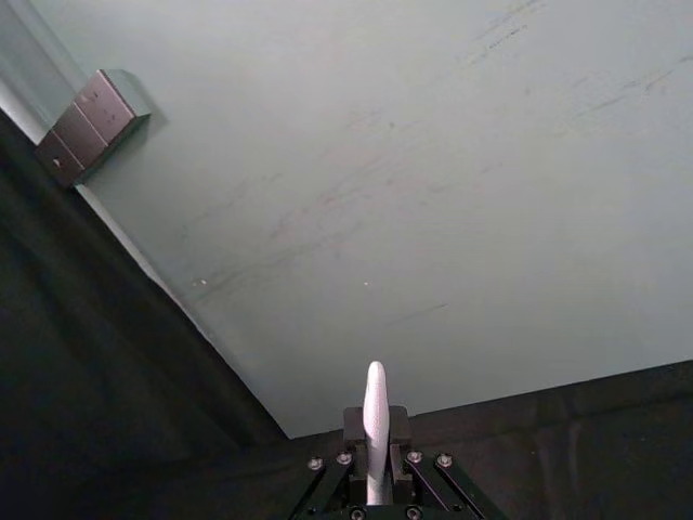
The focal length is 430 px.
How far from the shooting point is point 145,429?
2.865ft

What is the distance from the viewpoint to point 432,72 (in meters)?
0.559

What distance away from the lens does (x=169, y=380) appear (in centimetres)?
90.5

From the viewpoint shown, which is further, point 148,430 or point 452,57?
point 148,430

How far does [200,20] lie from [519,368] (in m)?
0.755

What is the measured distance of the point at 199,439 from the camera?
0.926 meters

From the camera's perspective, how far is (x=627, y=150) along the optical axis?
0.531 meters

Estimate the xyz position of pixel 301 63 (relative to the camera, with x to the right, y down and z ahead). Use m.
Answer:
(-0.063, -0.282, 0.606)

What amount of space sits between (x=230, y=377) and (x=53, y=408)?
12.81 inches

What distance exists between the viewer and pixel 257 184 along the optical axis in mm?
724

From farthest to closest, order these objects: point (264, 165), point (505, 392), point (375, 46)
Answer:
point (505, 392) > point (264, 165) > point (375, 46)

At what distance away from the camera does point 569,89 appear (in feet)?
1.707

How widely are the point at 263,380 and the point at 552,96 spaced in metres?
0.783

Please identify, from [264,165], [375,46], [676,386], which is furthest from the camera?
[264,165]

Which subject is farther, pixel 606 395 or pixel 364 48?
pixel 364 48

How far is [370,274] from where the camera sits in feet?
2.422

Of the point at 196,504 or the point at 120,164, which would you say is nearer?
the point at 196,504

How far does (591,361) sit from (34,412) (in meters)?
0.970

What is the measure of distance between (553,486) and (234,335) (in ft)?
2.408

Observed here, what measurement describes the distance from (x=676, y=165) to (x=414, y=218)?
338 mm

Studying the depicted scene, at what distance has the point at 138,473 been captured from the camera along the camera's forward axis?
700mm

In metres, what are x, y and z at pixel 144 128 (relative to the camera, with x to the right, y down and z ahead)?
(-0.351, -0.231, 0.738)

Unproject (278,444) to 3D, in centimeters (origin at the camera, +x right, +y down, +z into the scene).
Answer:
(-8.4, 23.0, 53.2)
